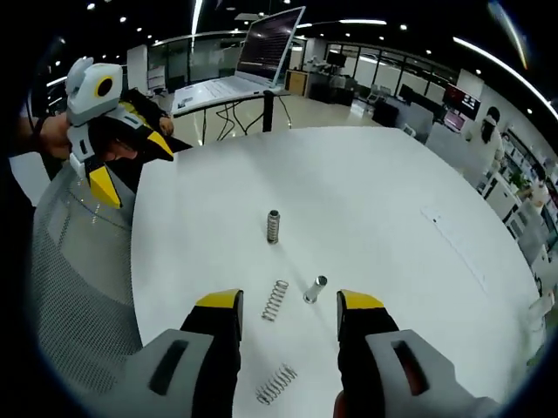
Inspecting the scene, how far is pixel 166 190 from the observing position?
1.049 ft

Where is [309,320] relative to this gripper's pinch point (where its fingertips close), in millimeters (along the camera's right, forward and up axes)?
(24, 66, -66)

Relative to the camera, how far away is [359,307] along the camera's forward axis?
0.262ft

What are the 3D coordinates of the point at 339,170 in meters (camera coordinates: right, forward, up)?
(0.127, 0.419, 0.101)

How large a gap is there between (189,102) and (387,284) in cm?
53.4

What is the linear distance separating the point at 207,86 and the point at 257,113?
8.844 ft

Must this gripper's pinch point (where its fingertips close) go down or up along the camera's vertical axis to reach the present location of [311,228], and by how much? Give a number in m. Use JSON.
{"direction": "up", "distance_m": 0.037}

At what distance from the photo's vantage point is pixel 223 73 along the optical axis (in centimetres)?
394.5

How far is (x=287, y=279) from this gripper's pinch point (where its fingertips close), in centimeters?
10.5

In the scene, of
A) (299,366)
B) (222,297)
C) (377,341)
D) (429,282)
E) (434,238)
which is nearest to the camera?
(377,341)

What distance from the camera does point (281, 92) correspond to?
39.9cm

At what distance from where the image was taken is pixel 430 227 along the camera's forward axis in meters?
0.318

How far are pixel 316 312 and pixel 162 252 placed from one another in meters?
0.232

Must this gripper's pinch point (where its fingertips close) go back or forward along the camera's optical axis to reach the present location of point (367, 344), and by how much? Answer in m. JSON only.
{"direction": "back", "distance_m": 0.075}

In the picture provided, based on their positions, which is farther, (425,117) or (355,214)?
(425,117)

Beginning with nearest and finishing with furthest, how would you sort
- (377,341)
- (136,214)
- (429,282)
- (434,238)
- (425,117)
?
(377,341)
(429,282)
(136,214)
(434,238)
(425,117)

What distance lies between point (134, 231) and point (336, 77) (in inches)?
210.26

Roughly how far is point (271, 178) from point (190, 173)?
0.182 metres

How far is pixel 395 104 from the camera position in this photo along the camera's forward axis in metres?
3.209

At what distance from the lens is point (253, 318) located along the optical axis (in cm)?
18.7

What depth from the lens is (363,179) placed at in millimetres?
405

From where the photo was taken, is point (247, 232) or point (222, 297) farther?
point (247, 232)

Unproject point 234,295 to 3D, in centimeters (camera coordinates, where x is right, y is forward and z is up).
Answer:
(-3.1, 9.8, -4.9)

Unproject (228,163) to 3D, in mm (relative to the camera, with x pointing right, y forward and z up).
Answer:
(-130, 396, 113)

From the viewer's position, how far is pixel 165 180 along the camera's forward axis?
340 millimetres

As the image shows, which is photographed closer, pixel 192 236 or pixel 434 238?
pixel 192 236

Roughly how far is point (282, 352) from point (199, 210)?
9.92 inches
